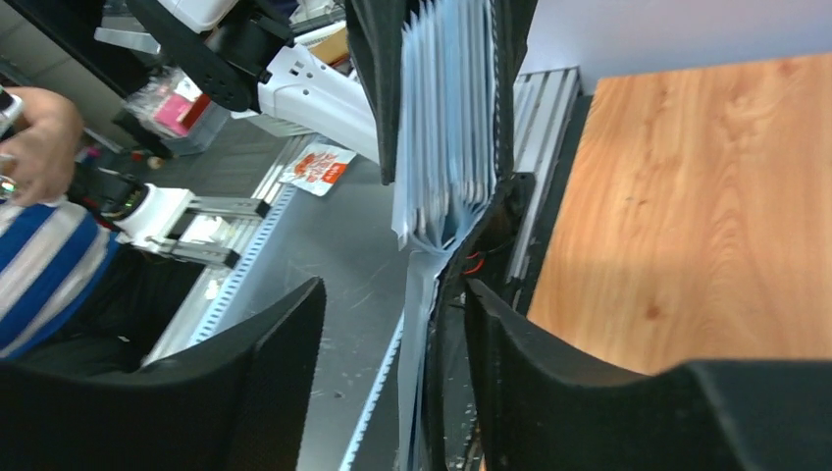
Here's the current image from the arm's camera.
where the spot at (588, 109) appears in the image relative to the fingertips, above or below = above
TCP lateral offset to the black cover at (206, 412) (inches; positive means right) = -0.8
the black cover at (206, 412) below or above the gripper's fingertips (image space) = below
